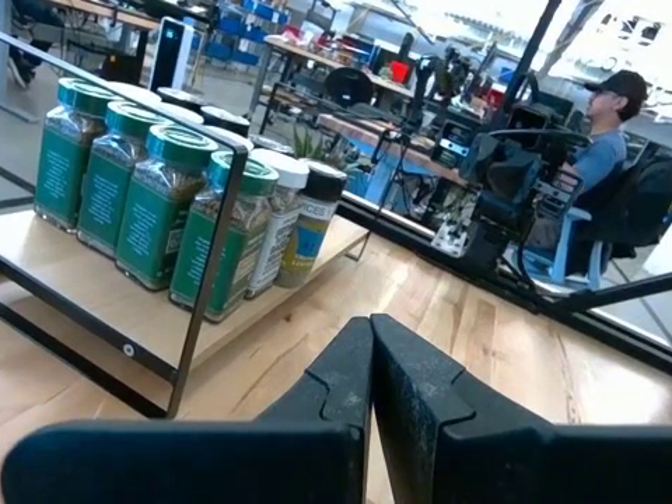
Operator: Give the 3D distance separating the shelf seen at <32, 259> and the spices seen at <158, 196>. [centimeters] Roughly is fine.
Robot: ~10 cm.
